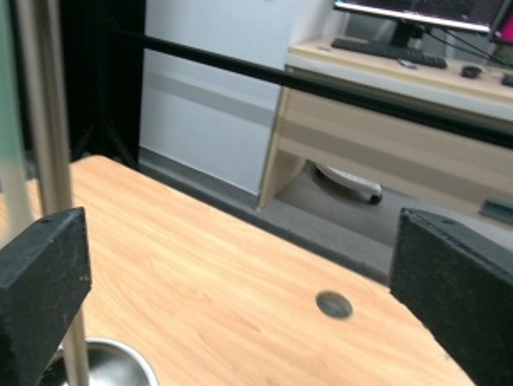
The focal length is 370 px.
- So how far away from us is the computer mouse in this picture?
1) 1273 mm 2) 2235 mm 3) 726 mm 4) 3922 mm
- 1
